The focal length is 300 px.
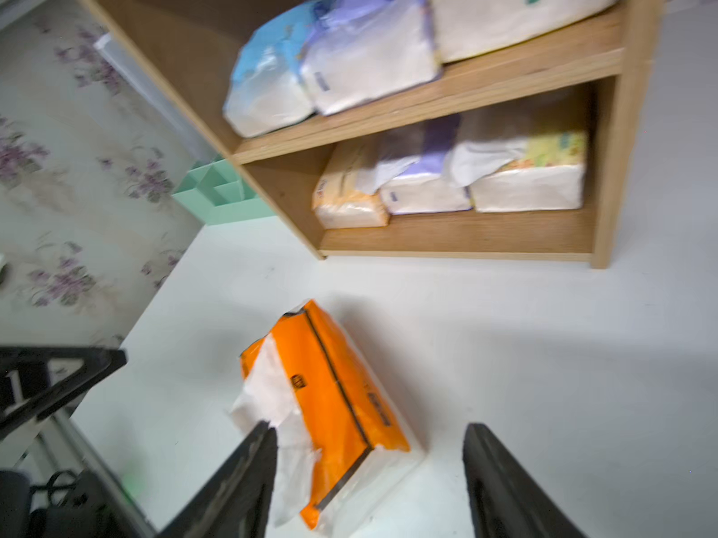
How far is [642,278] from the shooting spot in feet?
0.766

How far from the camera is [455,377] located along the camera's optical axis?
25.7 cm

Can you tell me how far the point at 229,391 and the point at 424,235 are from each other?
0.286m

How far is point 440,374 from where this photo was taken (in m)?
0.263

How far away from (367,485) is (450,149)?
0.890 ft

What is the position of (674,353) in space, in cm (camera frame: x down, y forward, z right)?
(5.4, 20.2, 21.5)

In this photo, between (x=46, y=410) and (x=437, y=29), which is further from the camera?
(x=46, y=410)

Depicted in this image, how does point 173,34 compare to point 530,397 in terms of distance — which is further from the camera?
point 173,34

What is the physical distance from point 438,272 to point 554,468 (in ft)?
0.578

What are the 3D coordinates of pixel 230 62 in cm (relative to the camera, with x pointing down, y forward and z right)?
(-18.9, 29.7, -12.6)

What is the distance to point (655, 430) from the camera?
7.40 inches

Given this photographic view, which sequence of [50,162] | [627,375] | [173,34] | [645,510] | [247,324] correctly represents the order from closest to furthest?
[645,510]
[627,375]
[173,34]
[247,324]
[50,162]

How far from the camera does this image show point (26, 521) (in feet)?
0.986

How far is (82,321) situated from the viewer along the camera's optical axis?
1.864ft

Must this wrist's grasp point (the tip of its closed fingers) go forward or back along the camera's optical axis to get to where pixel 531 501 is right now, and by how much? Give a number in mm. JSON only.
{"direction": "back", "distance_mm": 32}

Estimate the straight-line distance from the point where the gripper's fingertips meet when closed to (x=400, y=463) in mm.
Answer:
147

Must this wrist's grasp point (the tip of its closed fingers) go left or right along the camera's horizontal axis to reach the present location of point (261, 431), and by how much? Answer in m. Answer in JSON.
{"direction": "left", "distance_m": 0.030}

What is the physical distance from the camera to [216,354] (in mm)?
405

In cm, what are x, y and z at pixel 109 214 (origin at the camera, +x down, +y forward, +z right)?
(-9.8, 58.8, -48.3)

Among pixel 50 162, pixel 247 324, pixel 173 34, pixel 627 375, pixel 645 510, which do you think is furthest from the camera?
pixel 50 162

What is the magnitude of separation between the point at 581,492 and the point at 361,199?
29.5cm

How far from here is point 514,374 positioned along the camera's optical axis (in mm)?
238

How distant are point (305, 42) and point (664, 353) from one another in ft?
1.070

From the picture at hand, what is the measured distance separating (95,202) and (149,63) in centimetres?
46.4

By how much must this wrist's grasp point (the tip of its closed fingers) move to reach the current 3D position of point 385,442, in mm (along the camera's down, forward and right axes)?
(56, 103, 16)

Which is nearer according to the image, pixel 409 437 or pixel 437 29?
pixel 437 29

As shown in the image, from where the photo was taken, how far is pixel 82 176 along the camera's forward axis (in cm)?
55.3
